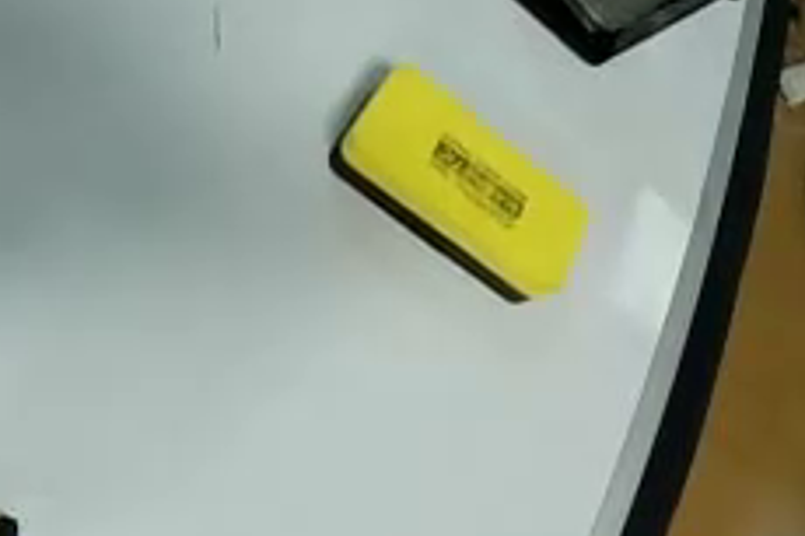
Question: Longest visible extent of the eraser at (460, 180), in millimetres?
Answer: 110 mm

